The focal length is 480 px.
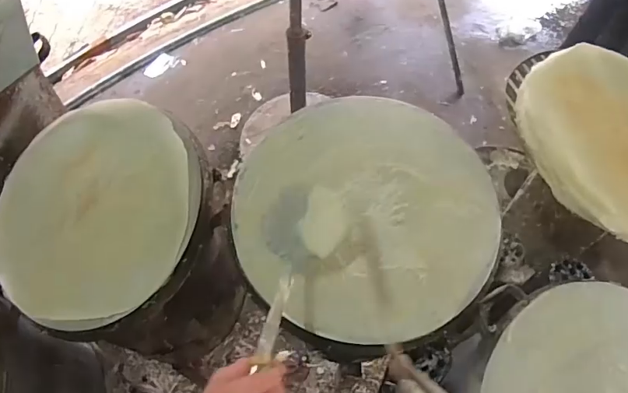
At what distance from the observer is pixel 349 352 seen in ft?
2.076

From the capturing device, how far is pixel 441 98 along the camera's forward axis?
180.6cm

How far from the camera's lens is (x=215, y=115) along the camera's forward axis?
176.8 centimetres

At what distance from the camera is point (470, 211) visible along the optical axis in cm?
67.5

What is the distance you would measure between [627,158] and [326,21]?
159.8 centimetres

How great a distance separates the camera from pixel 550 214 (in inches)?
34.73

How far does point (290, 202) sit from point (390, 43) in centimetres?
158.5

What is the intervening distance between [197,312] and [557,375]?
635 millimetres

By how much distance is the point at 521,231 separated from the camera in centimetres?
96.0

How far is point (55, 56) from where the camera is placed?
6.790 ft

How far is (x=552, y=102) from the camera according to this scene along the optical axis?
71.3 cm

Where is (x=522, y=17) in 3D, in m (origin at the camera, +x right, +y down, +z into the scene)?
(0.988, -0.920, 2.095)

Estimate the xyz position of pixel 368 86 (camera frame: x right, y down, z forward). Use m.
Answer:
(0.208, -0.448, 1.897)

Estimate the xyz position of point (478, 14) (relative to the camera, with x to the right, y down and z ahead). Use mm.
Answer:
(755, -902, 2104)

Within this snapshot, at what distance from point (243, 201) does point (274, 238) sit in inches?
5.08

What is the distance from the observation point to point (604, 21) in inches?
53.72
